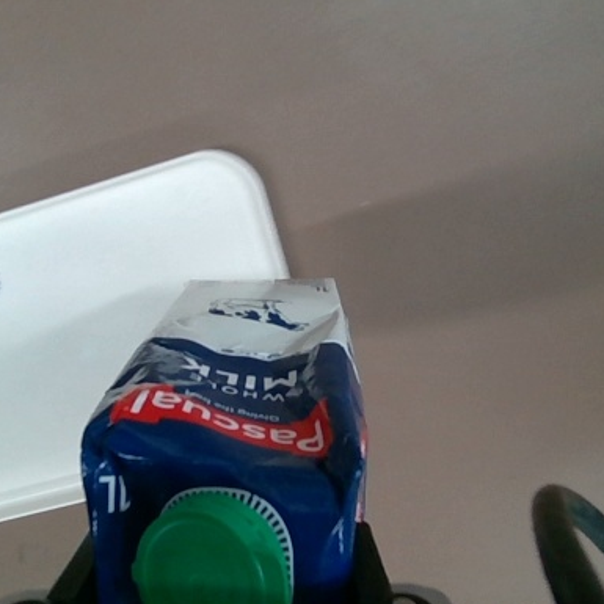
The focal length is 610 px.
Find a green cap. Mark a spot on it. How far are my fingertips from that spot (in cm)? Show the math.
Where the fingertips would meet: at (228, 548), depth ≈ 16.4 cm
Green cap: at (215, 582), depth ≈ 12.3 cm
Forward = object depth − fingertip depth = 12.3 − 16.4 = -4.1 cm
Right of the fingertips ≈ 0.0 cm
Down from the fingertips ≈ -0.8 cm
Total distance = √(forward² + right² + down²) = √((-4.1)² + 0.0² + (-0.8)²) = 4.2 cm
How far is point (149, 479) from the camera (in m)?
0.135
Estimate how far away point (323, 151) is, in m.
0.380
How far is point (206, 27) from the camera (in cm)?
35.4
